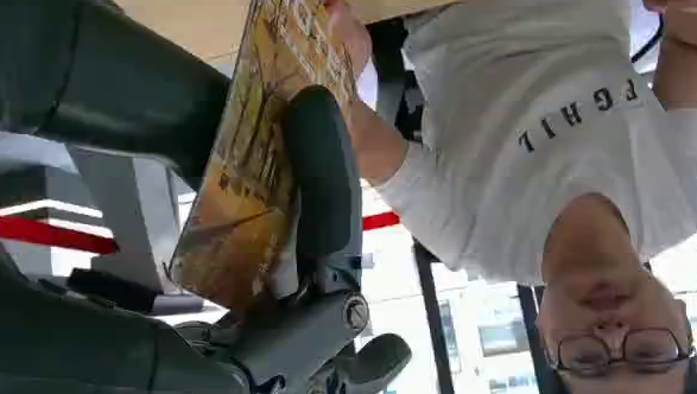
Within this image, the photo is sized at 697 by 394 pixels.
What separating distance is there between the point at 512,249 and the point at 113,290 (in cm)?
82.3

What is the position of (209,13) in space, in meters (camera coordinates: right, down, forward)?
(-0.152, -0.199, 0.558)

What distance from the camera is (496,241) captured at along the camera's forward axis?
723 millimetres

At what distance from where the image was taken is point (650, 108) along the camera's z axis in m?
0.723

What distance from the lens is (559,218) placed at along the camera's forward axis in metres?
0.691

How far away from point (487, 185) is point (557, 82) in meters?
0.175

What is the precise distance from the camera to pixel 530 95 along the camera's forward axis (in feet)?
2.431

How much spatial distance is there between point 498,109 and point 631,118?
0.562 feet

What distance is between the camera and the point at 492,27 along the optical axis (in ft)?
2.621

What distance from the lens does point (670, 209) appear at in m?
0.704

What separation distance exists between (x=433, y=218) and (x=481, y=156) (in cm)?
11.0

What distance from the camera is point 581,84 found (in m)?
0.733

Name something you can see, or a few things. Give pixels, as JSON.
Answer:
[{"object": "yellow printed card", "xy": [255, 138]}]

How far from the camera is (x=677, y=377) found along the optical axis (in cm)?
53.0

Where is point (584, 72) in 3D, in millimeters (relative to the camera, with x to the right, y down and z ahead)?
(326, -171, 738)
